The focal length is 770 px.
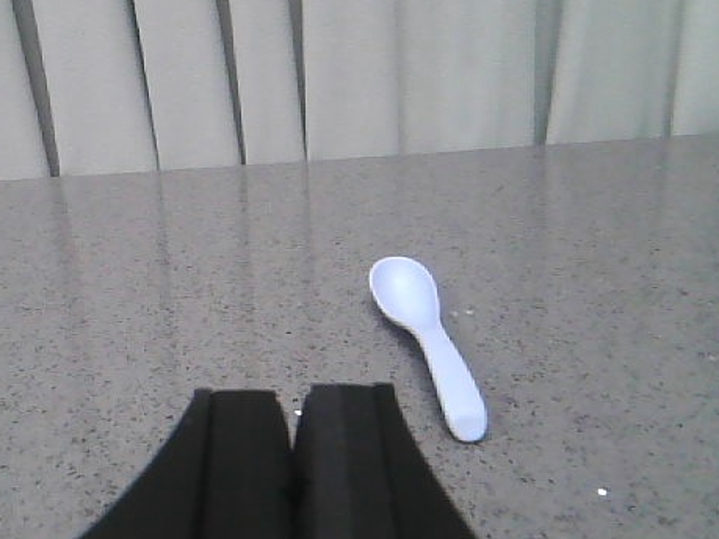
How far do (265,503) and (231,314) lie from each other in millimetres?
365

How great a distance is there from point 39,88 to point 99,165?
8.8cm

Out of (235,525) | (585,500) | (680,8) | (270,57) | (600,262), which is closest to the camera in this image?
(235,525)

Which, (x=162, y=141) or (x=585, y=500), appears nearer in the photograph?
(x=585, y=500)

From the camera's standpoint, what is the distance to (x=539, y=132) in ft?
2.557

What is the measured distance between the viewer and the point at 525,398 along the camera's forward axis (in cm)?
36.5

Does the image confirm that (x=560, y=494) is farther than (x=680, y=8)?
No

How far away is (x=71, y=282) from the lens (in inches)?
19.41

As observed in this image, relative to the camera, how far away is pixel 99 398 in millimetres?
366

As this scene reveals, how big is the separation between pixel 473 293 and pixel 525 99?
0.352 metres

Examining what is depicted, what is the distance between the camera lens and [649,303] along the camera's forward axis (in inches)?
17.87

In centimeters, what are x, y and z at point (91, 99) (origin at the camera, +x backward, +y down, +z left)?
(-69.4, -15.7, 24.7)

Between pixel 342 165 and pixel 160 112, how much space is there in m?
0.177

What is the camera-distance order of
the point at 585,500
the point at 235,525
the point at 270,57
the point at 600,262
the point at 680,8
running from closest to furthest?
the point at 235,525
the point at 585,500
the point at 600,262
the point at 270,57
the point at 680,8

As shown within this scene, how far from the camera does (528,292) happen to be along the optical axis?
0.470 metres

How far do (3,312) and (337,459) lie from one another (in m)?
0.420

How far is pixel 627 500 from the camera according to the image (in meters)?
0.303

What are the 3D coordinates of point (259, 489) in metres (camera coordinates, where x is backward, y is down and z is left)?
(-0.088, 0.025, 0.011)

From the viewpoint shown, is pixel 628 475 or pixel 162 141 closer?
pixel 628 475

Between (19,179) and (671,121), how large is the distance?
637 millimetres

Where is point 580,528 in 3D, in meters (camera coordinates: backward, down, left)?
(-0.288, 0.092, -0.077)

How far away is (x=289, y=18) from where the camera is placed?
694mm

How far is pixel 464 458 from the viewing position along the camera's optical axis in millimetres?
325
